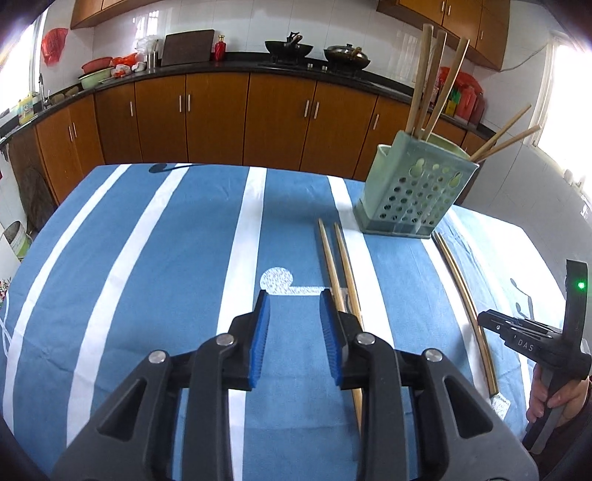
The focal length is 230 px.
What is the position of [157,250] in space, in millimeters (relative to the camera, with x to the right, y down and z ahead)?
(-155, 10, 223)

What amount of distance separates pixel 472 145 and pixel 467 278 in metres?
1.759

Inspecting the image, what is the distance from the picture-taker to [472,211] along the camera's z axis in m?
0.450

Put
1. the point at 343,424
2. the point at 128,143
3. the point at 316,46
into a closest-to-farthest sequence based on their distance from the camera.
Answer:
the point at 343,424
the point at 128,143
the point at 316,46

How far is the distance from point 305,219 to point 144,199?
9.34 inches

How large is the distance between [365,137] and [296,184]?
123.8cm

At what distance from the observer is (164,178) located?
0.317 m

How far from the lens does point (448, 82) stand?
134 millimetres

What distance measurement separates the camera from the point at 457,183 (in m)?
0.242

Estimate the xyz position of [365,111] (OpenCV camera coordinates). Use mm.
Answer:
(440, -813, 1208)

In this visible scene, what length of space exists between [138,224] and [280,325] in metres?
0.218

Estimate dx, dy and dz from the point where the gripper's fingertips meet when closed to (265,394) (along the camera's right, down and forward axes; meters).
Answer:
(-0.023, 0.084, 0.016)

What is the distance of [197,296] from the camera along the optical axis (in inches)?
7.71

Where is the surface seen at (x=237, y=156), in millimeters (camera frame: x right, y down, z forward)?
(-383, -564, 1405)

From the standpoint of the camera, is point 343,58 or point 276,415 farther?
point 343,58

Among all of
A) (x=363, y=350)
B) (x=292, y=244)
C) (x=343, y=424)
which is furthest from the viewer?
(x=292, y=244)

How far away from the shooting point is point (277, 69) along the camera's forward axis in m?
1.007

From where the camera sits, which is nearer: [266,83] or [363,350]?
[363,350]

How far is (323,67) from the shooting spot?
1.152 meters

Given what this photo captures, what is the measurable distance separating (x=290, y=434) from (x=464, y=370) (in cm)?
19.8

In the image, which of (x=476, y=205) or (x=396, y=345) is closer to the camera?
(x=396, y=345)

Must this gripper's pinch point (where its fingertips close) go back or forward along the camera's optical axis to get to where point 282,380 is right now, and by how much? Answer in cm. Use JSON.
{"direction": "forward", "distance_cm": 2.7}

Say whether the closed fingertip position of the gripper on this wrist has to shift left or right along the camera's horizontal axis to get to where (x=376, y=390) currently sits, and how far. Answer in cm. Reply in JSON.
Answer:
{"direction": "right", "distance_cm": 2.3}

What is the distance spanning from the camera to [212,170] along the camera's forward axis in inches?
13.84

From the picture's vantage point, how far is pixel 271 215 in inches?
11.58

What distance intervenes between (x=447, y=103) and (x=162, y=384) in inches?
90.21

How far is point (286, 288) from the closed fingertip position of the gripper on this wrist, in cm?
9.3
